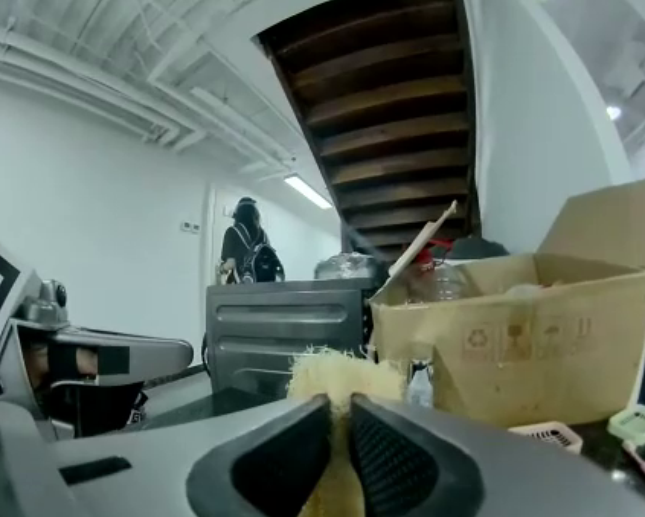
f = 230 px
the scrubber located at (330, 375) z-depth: 0.11 m.
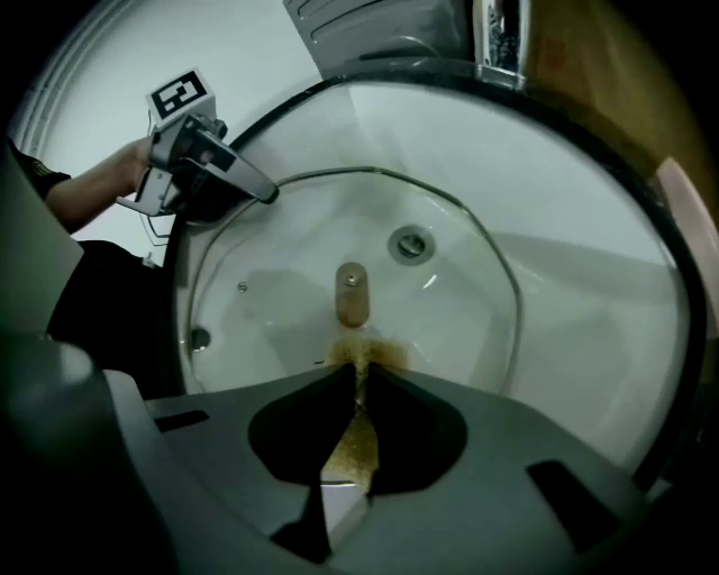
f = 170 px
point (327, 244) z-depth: 0.22 m.
